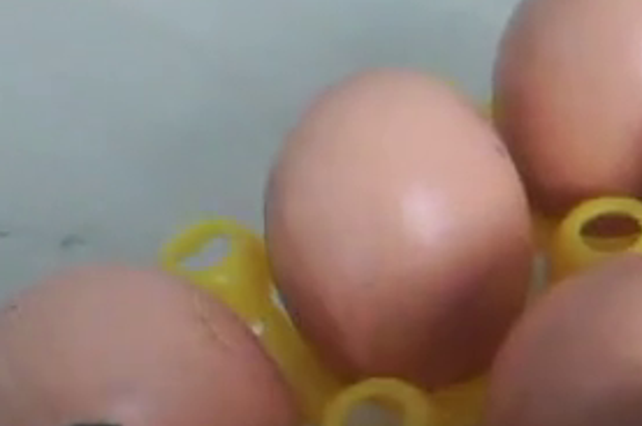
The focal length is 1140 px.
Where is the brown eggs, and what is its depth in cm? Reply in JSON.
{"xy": [392, 218], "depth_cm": 16.6}
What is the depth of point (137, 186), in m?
0.279
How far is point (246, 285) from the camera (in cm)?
18.4
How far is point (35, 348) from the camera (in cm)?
15.3
